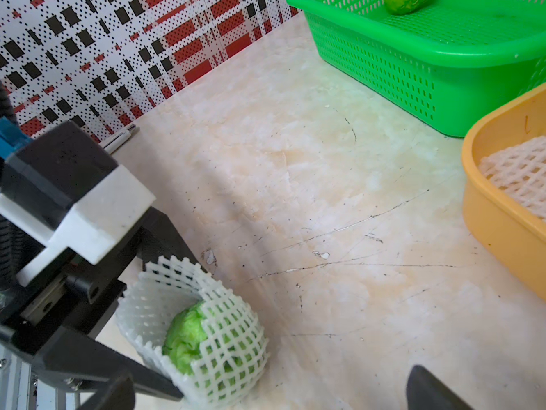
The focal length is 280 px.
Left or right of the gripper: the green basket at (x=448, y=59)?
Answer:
Right.
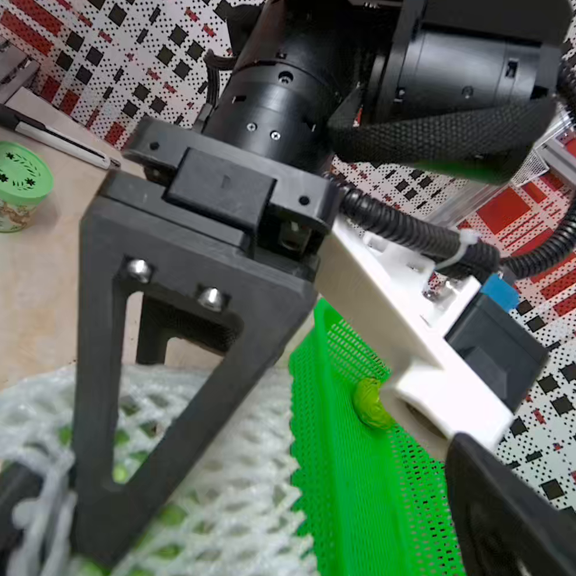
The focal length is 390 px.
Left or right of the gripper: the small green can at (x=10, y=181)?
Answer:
Left.
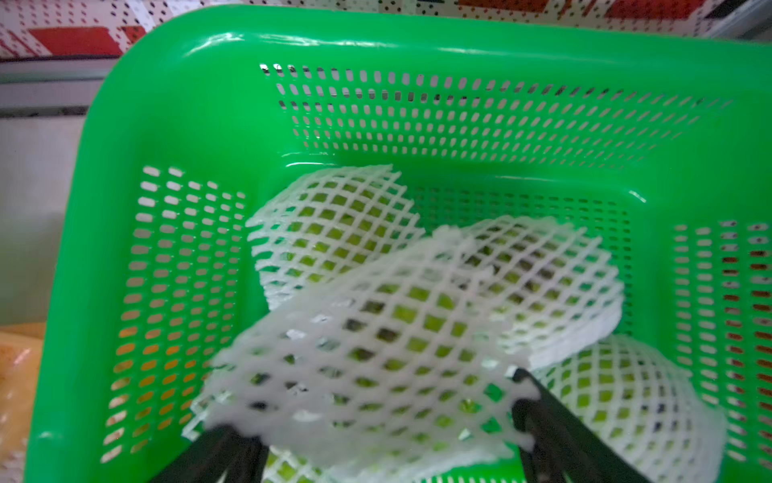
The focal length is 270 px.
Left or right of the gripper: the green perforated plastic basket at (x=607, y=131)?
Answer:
Right.
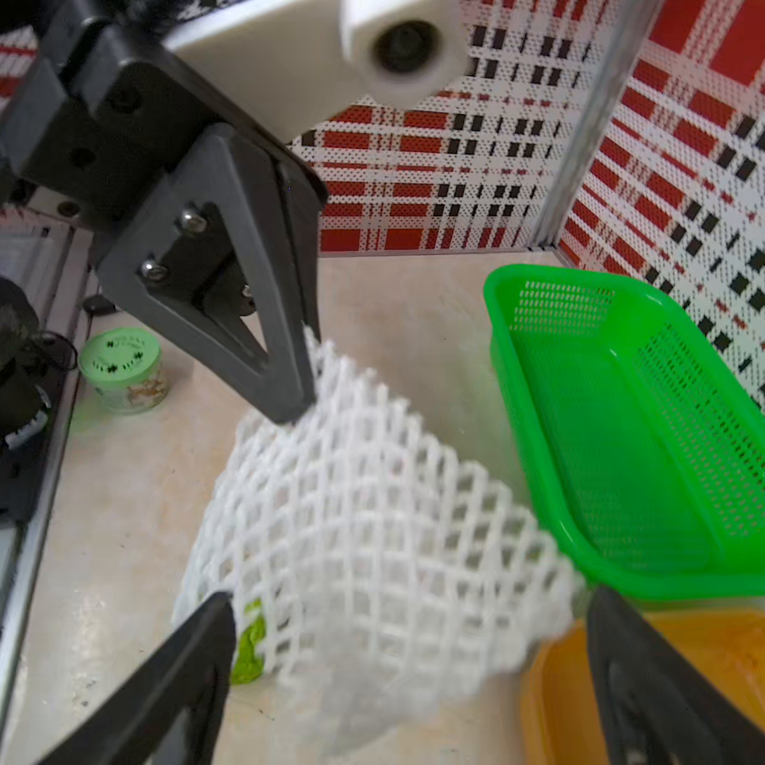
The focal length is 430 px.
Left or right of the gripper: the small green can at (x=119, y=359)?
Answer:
Left.
